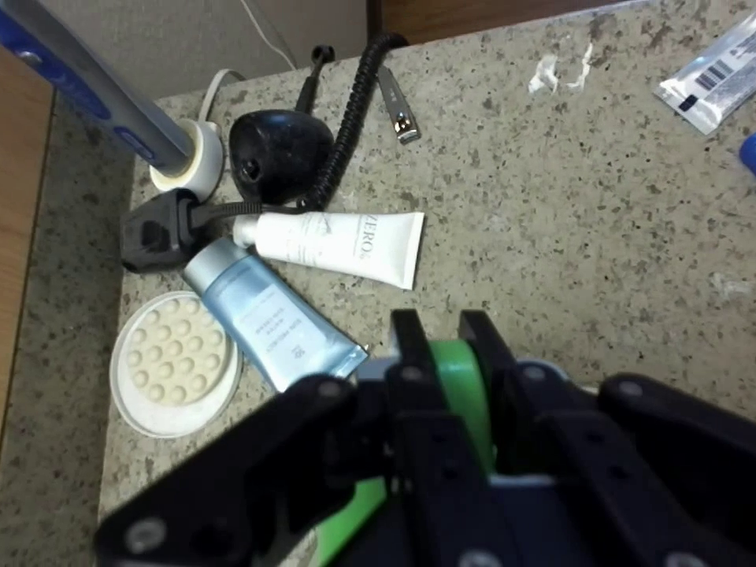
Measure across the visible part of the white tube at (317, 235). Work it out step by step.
Physical span ≈ 11.2 cm
Endpoints: (235, 222), (418, 252)
Apparent span = √((418 − 235)² + (252 − 222)²) = 185 px
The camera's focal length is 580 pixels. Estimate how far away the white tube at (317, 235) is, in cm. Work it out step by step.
Depth = focal length × physical span ÷ apparent span = 580 × 11.2 ÷ 185 = 35.1 cm
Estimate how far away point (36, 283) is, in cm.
32.9
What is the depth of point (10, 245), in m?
0.314
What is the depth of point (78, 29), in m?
0.407
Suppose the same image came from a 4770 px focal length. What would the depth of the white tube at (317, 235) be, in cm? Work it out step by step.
Depth = focal length × physical span ÷ apparent span = 4770 × 11.2 ÷ 185 = 288.8 cm
